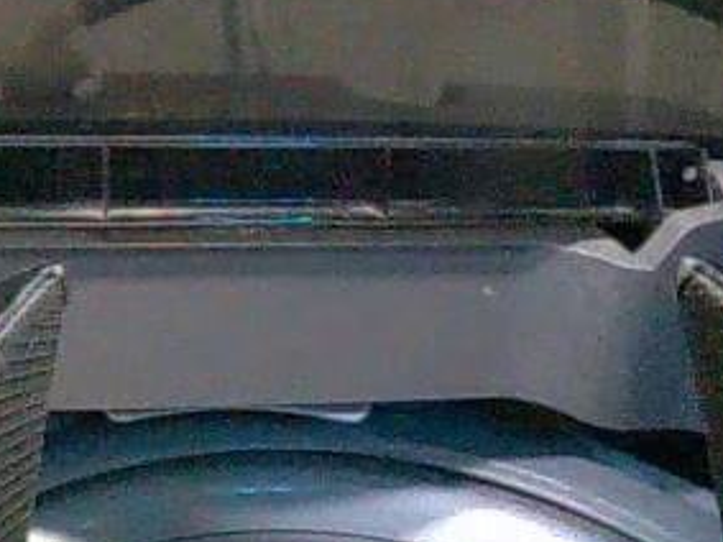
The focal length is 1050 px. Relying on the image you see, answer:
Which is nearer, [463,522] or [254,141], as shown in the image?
[254,141]

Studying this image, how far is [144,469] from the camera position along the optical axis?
0.41m

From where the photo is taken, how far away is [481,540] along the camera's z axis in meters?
0.44

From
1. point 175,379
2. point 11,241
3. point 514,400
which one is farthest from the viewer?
point 514,400

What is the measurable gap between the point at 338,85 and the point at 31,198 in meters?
0.11

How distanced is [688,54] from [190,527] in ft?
0.87

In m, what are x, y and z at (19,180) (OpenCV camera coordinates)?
(-0.111, -0.029, 0.329)

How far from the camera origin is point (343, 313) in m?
0.37

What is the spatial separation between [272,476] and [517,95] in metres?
0.18

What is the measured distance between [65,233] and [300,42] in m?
0.10

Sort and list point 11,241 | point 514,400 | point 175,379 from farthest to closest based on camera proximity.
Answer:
point 514,400 > point 175,379 > point 11,241

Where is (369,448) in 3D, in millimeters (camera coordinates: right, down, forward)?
(3, 71, 434)

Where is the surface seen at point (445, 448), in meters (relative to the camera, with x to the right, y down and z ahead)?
(0.034, 0.071, 0.438)

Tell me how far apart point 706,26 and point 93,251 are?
0.23m

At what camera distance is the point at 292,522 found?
439 millimetres

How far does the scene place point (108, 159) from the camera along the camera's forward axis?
333 mm

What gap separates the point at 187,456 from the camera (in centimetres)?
41.4

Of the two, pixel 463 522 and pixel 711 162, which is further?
pixel 463 522

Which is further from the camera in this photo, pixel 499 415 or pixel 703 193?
pixel 499 415

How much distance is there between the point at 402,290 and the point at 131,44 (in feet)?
0.41

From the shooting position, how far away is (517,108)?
38.3 cm

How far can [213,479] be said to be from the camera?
0.42 metres

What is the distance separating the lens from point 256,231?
351 mm
